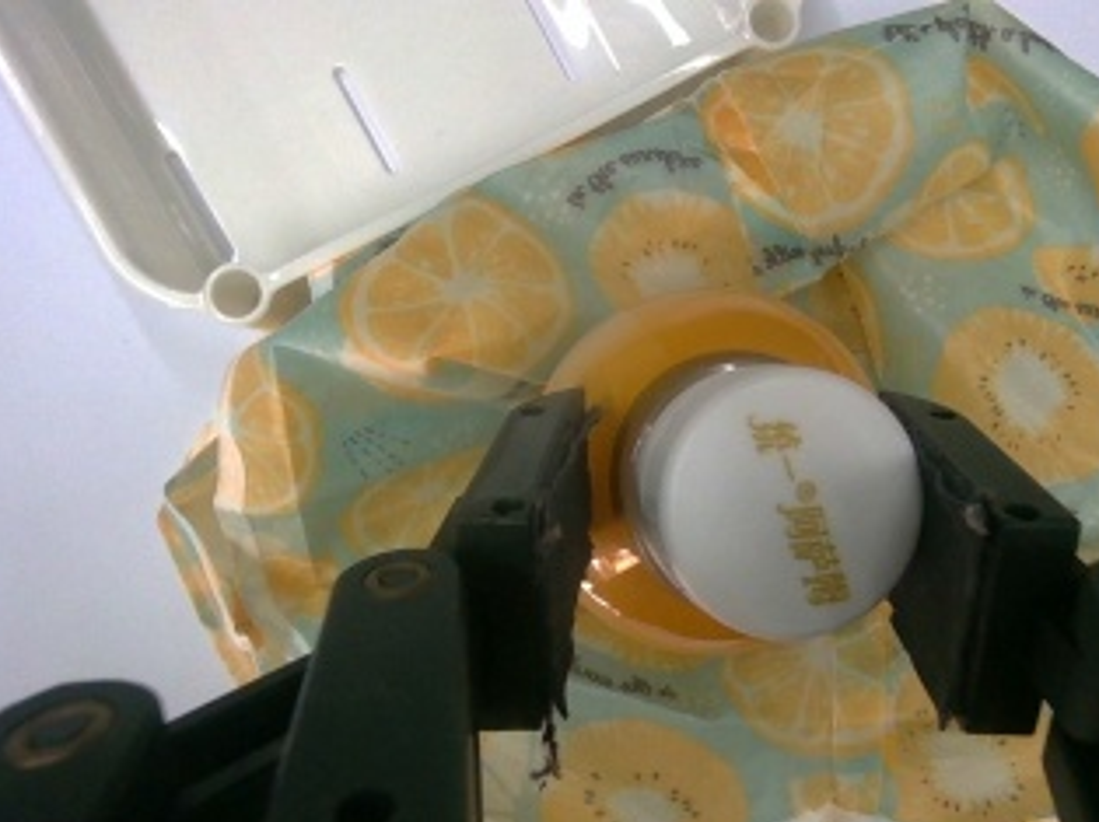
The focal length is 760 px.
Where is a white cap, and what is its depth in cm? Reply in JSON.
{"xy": [775, 484], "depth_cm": 8.7}
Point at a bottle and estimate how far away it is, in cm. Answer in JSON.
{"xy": [750, 445], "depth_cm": 8.7}
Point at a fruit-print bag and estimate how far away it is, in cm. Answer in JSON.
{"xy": [904, 180], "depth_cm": 19.0}
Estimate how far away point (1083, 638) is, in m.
0.068
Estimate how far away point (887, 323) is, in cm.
20.5
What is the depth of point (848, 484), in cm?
8.7
